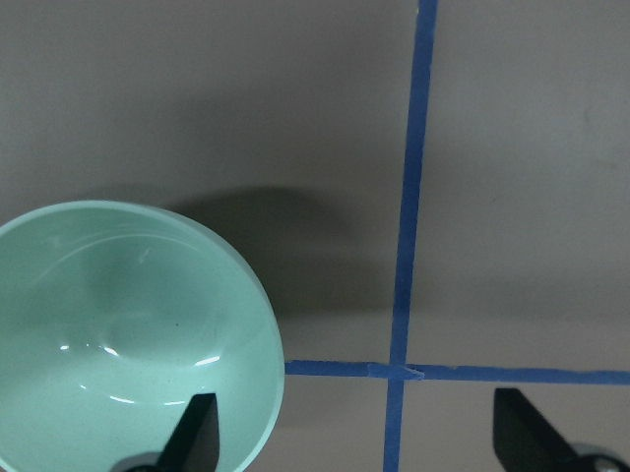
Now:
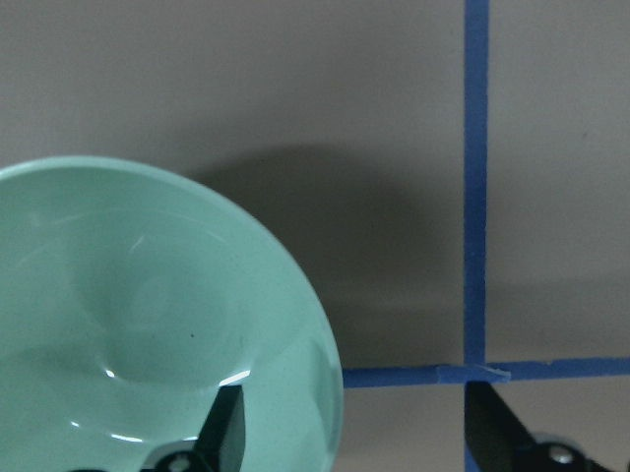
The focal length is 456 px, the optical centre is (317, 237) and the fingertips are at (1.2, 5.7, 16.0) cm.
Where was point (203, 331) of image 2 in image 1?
[186, 322]
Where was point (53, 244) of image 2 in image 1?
[69, 257]
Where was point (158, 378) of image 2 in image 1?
[147, 355]
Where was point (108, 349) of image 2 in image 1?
[109, 333]
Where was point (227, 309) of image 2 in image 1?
[206, 307]
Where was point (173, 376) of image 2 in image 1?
[159, 355]
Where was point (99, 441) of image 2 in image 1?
[100, 400]
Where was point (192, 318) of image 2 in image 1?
[178, 312]
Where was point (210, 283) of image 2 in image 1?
[195, 286]
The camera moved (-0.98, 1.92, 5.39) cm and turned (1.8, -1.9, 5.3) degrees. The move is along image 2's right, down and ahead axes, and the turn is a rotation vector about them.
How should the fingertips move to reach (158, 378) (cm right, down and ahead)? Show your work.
Same point in image 1: (147, 355)
Lens distortion: small, but the point shifts too little to triangulate reliably
Estimated depth ≈ 20.6 cm
Right of the camera = (x - centre x) × depth / focal length = (158 - 317) × 20.6 / 456 = -7.2 cm
Down from the camera = (y - centre y) × depth / focal length = (378 - 237) × 20.6 / 456 = 6.4 cm
From the fingertips = (right, down, depth) - fingertips = (-7.2, 6.4, 20.6) - (1.2, 5.7, 16.0) = (-8.4, 0.7, 4.6) cm
Would the fingertips close on that exact spot? no
